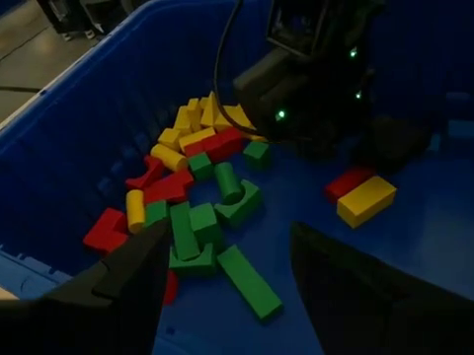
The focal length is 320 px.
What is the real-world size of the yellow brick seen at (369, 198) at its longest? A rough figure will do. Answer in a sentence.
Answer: The estimate for the length of the yellow brick seen at (369, 198) is 7 centimeters.
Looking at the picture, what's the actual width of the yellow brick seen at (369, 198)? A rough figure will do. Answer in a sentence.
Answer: The width of the yellow brick seen at (369, 198) is 4 centimeters.
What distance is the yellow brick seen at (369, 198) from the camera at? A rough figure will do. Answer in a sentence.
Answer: The camera sees the yellow brick seen at (369, 198) at a depth of 38 centimeters.
